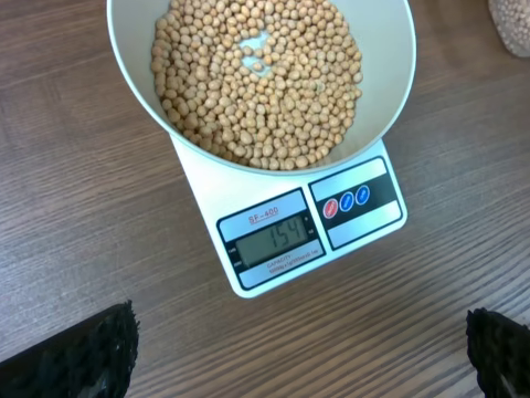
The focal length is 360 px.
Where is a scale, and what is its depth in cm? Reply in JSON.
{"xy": [286, 222], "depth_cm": 26.6}
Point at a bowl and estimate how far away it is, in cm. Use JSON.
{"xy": [380, 18], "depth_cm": 23.2}
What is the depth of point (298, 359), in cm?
27.5
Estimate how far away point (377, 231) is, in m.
0.288
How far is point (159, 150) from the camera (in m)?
0.266
